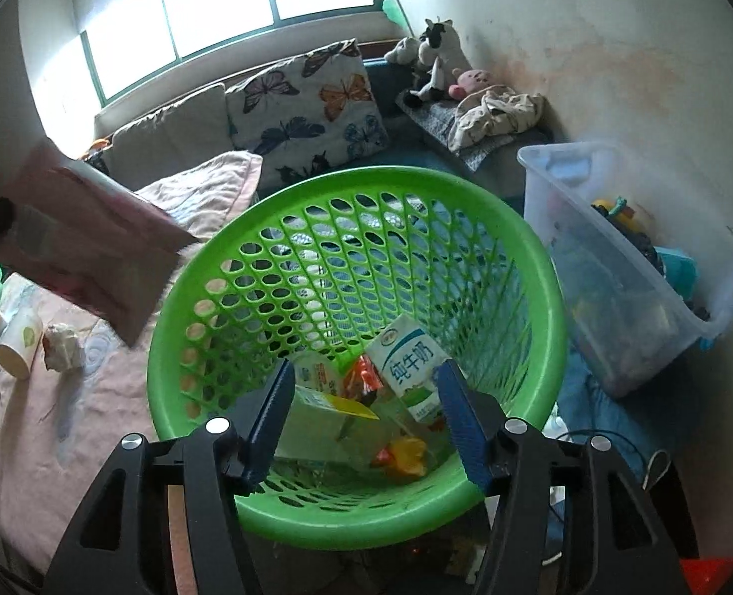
Find the distance between point 158,380 and the camera. (in centimetres) Round it. Leave out the unit.
16

What distance is there between point 158,380 and the basket located at 539,259 (centimetres)? Round it. Leave out the unit.
24

So how far away from us is the basket located at 539,259 in this picture (centimetres)? Round it. Leave out the unit.
15

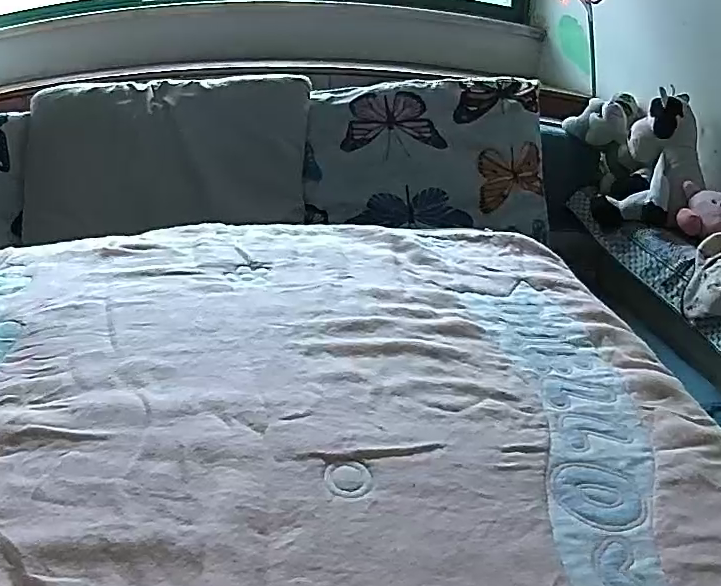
Find the distance between the blanket located at 258,477 and the camera. (in centimetres) Round it. Leave out the unit.
30

What distance is there between the blanket located at 258,477 and point 694,484 (centimetres)? Round it. Leave out the unit.
26

So how far away from us is point 694,484 in this picture (centimetres)? Round it. Leave out the unit.
33

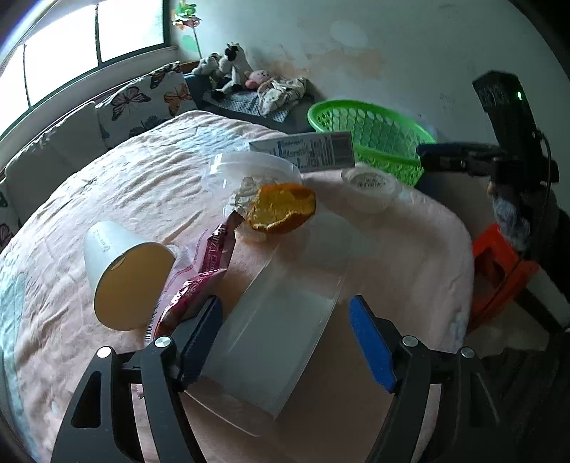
Find the distance between point 254,337 and the camera. (in centimetres) Round it. Leave out the unit.
15

What distance is there between the red wrapper located at 210,264 and the small lidded cup located at 371,187 (centimetres)? Round it. Leave out the unit.
19

So how far away from us is the white paper cup located at 125,278 in this picture (centimetres)? Round it. Leave out the unit.
11

